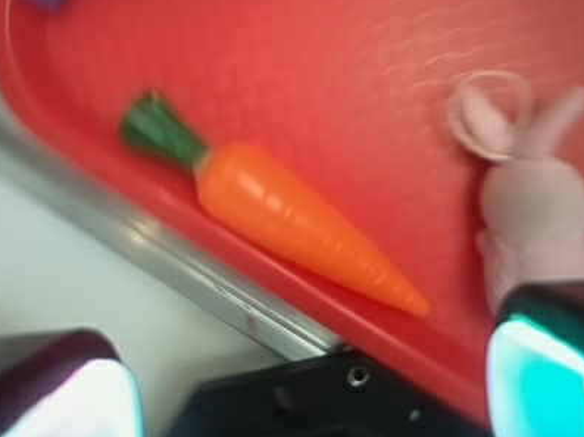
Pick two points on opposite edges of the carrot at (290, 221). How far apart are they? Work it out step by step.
True span ≈ 12.8 cm
Opposite edges: (131, 108), (421, 315)
Span in pixels = √((421 - 131)² + (315 - 108)²) = 356 px
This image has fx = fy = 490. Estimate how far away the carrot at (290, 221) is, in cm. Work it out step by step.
Depth = focal length × true span / span in pixels = 490 × 12.8 / 356 = 17.6 cm
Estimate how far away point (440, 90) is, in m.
0.18
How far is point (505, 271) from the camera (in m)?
0.16
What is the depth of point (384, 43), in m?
0.18
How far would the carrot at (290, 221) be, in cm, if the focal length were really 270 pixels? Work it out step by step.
Depth = focal length × true span / span in pixels = 270 × 12.8 / 356 = 9.7 cm
